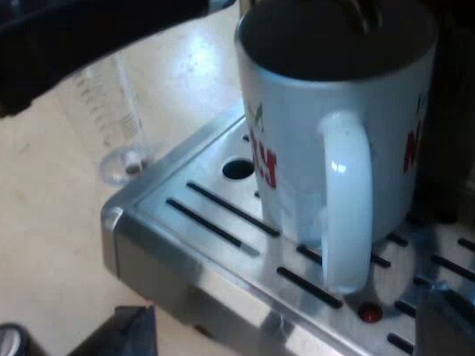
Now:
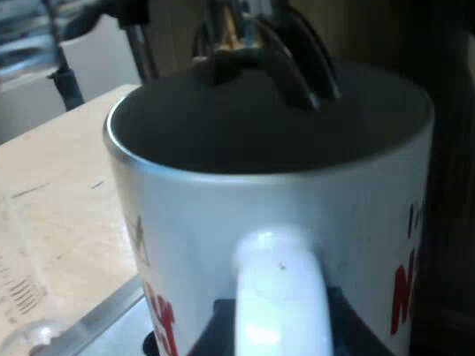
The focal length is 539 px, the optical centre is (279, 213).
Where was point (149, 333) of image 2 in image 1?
[228, 163]
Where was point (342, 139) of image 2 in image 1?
[378, 57]
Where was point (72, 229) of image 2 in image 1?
[143, 74]
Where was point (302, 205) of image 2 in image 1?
[350, 97]
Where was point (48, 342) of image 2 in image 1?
[138, 163]
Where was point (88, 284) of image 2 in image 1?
[163, 123]
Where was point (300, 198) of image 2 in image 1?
[349, 93]
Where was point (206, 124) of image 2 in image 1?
[295, 36]
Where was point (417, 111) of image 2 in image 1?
[428, 40]
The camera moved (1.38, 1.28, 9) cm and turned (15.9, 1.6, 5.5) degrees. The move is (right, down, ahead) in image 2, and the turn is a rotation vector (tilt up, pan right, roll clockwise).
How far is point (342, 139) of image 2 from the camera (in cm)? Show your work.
In image 1: (378, 57)
Lens distortion: small
With the camera's turn undone = (378, 57) rotated by (-15.9, -1.6, -5.5) degrees = (351, 203)
Parallax in y = 203 - 139 = 64 px
Pixels from centre = 203 - 213 = -10 px
Depth = (focal length × move down - pixels from centre × move ahead) / parallax = (539 × 1.28 - (-10) × 9) / 64 = (689.92 - (-90)) / 64 = 779.92 / 64 = 12.2 cm
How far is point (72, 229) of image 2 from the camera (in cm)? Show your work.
In image 1: (143, 74)
Lens distortion: small
With the camera's turn undone = (143, 74) rotated by (-15.9, -1.6, -5.5) degrees = (126, 240)
Parallax in x = 126 - 72 = 54 px
Pixels from centre = 126 - 279 = -153 px
Depth = (focal length × move right - pixels from centre × move ahead) / parallax = (539 × 1.38 - (-153) × 9) / 54 = (743.82 - (-1377)) / 54 = 2120.82 / 54 = 39.3 cm
